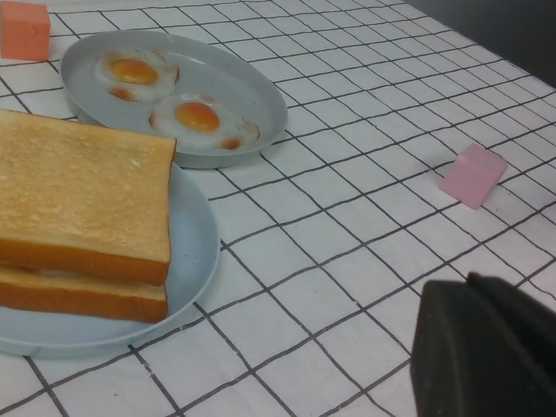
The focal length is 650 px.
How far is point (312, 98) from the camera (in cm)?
68.7
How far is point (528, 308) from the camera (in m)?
0.10
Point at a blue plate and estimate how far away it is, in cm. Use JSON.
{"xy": [22, 332], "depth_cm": 33.2}
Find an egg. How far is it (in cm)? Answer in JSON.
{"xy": [190, 117], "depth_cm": 55.7}
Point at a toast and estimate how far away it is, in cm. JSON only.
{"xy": [54, 205], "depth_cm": 34.6}
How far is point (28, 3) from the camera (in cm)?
56.8
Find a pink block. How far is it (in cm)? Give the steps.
Location: (476, 171)
Endpoints: (458, 200), (489, 150)
Size in pixels = sqrt((489 - 458)^2 + (200 - 150)^2) = 59 px
Physical size: about 5.1 cm
Depth = focal length * physical size / size in pixels = 650 * 5.1 / 59 = 56.2 cm
